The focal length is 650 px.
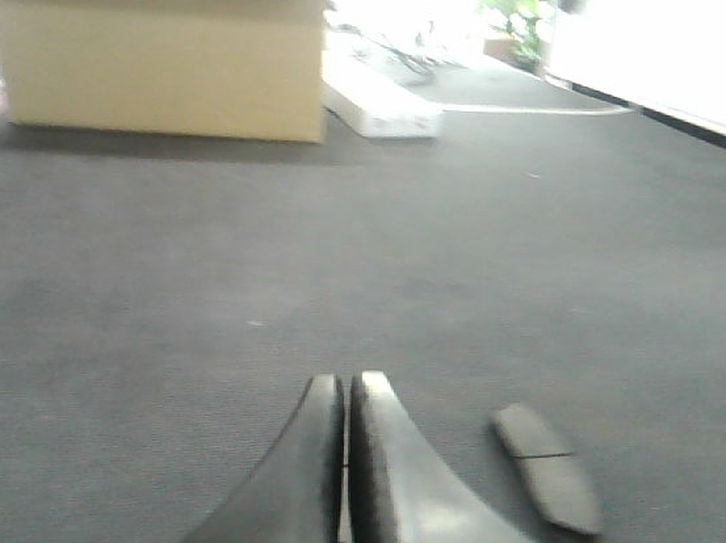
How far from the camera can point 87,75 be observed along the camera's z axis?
912 mm

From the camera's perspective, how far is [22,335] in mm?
462

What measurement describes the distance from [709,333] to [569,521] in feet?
0.976

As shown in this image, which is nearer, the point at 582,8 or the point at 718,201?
the point at 718,201

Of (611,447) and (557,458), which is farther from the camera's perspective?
(611,447)

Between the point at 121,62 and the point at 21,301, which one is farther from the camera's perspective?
the point at 121,62

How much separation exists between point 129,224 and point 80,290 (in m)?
0.149

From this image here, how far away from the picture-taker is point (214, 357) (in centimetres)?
45.7

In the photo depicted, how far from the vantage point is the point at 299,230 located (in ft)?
2.256

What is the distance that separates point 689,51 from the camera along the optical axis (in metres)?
1.359

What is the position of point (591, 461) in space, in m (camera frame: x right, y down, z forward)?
(0.136, 0.114, 0.398)

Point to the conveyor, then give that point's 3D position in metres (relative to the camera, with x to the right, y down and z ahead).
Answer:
(206, 272), at (-0.140, 0.001, 0.576)

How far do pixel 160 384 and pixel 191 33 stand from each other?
0.643 metres

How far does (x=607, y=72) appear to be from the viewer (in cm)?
163.1

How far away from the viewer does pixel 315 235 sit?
0.676 m

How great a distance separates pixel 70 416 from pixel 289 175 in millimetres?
516

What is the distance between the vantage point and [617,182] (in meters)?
0.952

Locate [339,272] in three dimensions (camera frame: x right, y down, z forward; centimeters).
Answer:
(-2.2, 0.1, 60.0)
